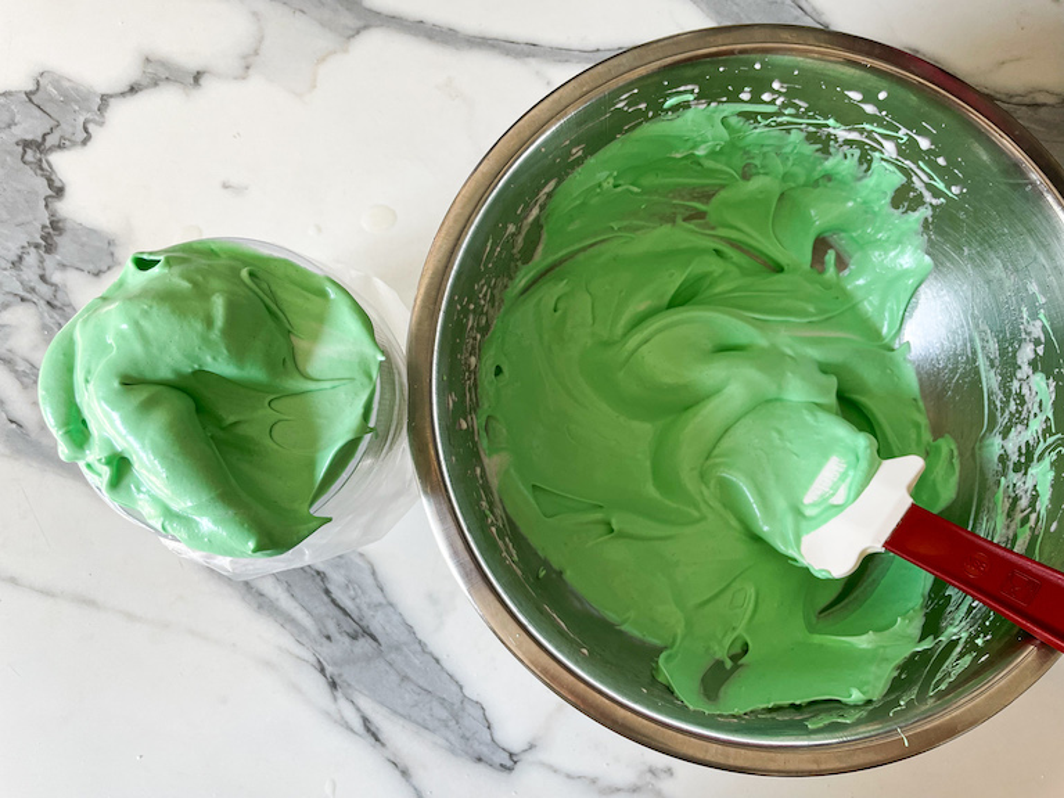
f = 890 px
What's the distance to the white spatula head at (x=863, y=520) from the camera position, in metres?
About 0.321 m.
